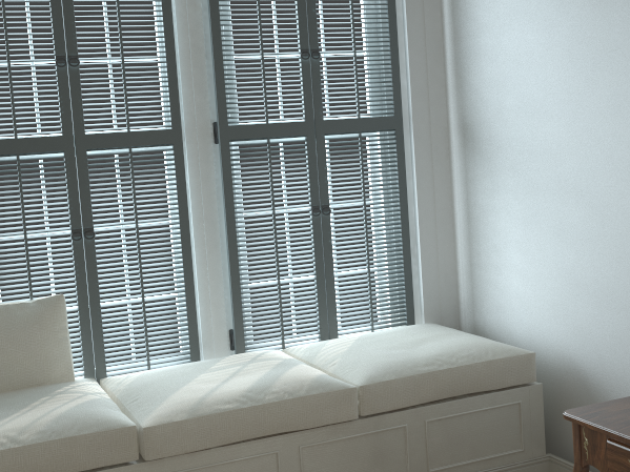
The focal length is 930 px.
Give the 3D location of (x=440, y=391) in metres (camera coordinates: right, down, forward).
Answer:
(0.46, 0.58, 3.47)

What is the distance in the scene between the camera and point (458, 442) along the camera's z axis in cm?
352

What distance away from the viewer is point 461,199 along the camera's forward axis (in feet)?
13.9

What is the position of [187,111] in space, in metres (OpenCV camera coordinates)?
(-0.53, -0.51, 3.85)

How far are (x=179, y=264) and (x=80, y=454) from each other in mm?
1135

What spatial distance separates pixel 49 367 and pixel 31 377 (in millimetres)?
77

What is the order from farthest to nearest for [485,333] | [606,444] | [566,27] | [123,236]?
[485,333] → [123,236] → [566,27] → [606,444]

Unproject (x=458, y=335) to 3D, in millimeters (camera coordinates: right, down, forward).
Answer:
(589, 411, 3848)

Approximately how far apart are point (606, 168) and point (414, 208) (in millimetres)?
1122

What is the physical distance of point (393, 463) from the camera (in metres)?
3.41

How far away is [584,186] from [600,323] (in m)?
0.51

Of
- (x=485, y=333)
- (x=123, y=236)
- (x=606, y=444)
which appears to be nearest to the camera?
(x=606, y=444)

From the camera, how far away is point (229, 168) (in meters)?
3.87

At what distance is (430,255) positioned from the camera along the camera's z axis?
431 cm

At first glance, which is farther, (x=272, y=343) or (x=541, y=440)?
(x=272, y=343)

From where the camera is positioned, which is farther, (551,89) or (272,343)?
(272,343)

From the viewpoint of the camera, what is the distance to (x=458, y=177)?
425 cm

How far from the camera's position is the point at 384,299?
4217 millimetres

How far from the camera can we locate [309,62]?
3986 mm

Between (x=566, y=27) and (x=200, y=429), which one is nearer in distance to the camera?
(x=200, y=429)

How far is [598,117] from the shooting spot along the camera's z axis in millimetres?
3343

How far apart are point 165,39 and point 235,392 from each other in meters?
1.46

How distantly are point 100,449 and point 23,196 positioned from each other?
3.63 ft
